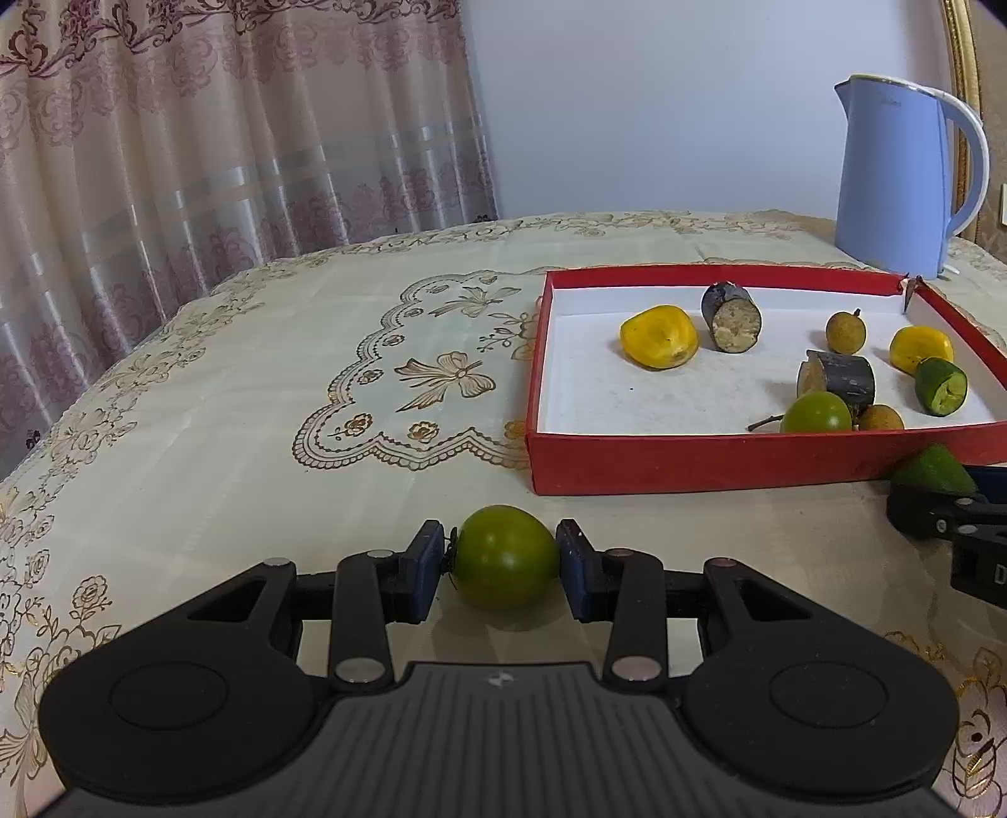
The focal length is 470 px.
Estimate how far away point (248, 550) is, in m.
0.193
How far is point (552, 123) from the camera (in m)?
1.093
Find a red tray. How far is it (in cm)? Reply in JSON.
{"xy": [693, 457], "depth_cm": 17.3}
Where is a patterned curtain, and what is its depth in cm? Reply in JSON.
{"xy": [189, 126], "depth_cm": 61.2}
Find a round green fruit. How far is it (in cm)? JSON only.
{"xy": [505, 555], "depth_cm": 13.0}
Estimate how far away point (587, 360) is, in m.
0.284
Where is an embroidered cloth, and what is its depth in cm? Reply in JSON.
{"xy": [315, 378], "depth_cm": 32.2}
